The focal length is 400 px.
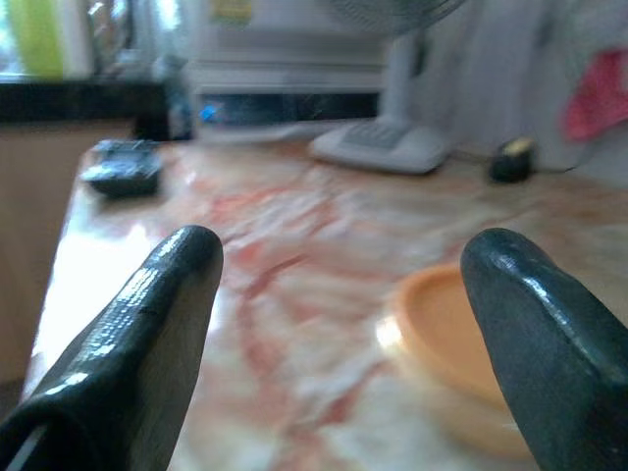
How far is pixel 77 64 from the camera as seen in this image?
0.875m

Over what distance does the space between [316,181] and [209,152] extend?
0.859 feet

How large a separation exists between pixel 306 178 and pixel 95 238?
31.4cm

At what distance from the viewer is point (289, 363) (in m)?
0.259

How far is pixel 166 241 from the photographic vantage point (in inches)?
3.69

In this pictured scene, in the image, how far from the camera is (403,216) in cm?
49.1

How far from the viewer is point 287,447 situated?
0.205 m

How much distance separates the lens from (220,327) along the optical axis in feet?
0.953

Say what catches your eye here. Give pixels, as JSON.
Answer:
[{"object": "bowl", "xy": [452, 333]}]

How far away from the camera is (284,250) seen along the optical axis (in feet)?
1.318

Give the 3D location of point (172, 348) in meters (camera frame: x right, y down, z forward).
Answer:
(-0.025, 0.020, 0.069)

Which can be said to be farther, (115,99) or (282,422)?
(115,99)

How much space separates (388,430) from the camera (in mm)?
215

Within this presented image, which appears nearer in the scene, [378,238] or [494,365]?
[494,365]

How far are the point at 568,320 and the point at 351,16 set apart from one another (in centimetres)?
68.7

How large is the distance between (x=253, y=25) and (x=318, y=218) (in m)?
0.579

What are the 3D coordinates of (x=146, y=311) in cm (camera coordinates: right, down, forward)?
(-2.8, 1.3, 6.6)

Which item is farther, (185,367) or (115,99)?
(115,99)
